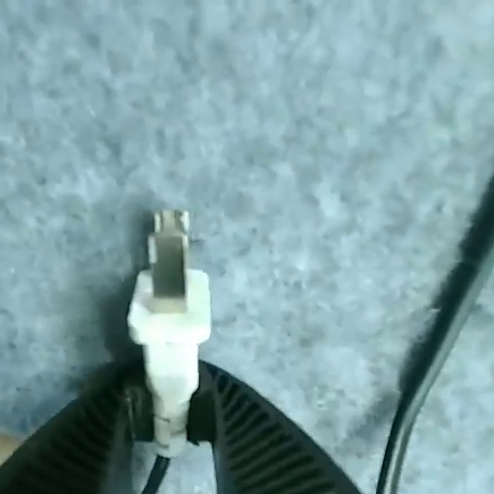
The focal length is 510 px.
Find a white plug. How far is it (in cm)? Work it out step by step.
Position in the image: (169, 312)
Edges: (130, 334), (209, 334)
Size in pixels = 209 - 130 = 79 px
Real size ≈ 1.4 cm
Depth = focal length · real size / size in pixels = 510 · 1.4 / 79 = 9.0 cm
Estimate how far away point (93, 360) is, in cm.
11.4
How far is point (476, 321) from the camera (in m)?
0.101
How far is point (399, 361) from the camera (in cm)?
10.7
